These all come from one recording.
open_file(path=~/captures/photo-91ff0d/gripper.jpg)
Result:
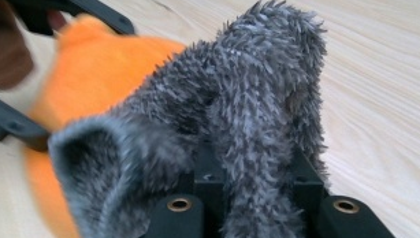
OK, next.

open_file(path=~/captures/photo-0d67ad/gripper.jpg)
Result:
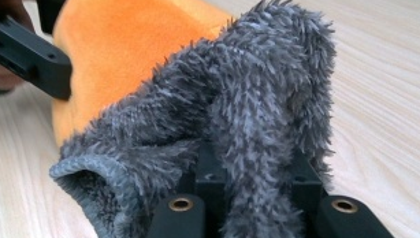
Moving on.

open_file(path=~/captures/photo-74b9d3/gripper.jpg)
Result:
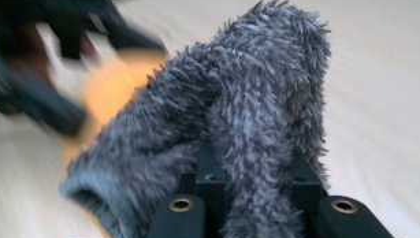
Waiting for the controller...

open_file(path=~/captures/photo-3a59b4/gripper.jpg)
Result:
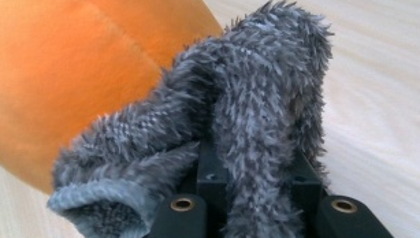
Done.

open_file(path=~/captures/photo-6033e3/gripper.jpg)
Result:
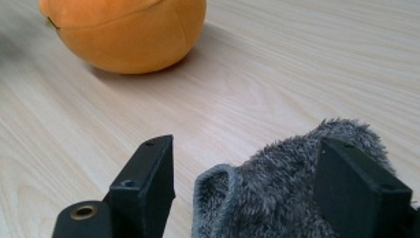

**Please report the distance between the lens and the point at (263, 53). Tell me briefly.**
Maybe 28.8 centimeters.

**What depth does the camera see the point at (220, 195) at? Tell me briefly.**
Close to 14.8 centimeters.

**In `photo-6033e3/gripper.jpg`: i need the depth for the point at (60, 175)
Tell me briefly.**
Approximately 20.5 centimeters.

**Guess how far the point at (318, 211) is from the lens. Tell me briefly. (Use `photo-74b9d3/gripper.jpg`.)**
Depth: 6.7 centimeters.

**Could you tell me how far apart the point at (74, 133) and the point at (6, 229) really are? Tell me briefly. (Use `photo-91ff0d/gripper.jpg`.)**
It's about 15.6 centimeters.

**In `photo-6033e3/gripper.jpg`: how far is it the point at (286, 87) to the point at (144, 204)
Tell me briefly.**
20.1 centimeters

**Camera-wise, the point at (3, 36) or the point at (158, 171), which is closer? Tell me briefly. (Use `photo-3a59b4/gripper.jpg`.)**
The closer one is the point at (158, 171).

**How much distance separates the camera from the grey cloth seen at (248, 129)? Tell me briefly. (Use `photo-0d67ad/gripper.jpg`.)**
It's about 7.9 centimeters away.

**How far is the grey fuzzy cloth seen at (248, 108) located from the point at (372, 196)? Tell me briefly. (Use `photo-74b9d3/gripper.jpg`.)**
Somewhere around 17.5 centimeters.

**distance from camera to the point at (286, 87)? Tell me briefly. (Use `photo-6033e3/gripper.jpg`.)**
24.8 centimeters.

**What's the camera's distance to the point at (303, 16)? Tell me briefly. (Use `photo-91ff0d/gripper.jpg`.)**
It's about 9.5 centimeters away.

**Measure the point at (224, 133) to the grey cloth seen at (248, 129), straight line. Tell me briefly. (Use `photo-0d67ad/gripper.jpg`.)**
The distance is about 0.7 centimeters.

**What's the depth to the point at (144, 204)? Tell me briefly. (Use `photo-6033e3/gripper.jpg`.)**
Close to 6.9 centimeters.

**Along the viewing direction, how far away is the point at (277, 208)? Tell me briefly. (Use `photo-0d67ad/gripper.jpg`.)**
7.0 centimeters.

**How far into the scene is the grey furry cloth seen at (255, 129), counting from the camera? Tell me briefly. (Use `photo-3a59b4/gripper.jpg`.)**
7.6 centimeters from the camera.

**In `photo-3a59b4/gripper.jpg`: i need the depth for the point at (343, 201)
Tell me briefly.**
Approximately 6.9 centimeters.

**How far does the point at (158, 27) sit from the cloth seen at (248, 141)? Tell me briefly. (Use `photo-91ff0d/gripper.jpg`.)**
The distance is about 32.6 centimeters.

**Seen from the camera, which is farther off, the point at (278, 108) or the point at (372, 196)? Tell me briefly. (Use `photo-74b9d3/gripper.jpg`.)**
The point at (372, 196), it's more distant.

